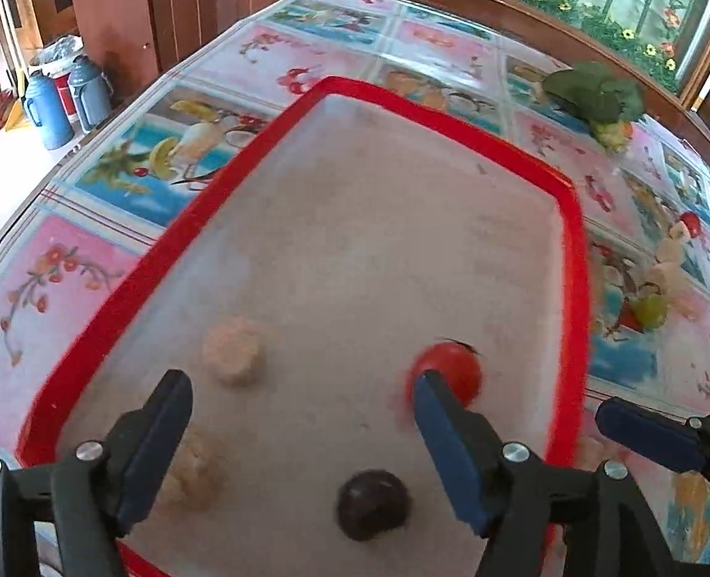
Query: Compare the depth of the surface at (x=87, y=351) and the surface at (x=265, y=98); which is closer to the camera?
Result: the surface at (x=87, y=351)
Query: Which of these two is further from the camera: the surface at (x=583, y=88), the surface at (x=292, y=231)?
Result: the surface at (x=583, y=88)
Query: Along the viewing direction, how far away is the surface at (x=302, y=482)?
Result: 13.4 cm
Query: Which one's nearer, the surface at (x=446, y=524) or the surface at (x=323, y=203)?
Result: the surface at (x=446, y=524)
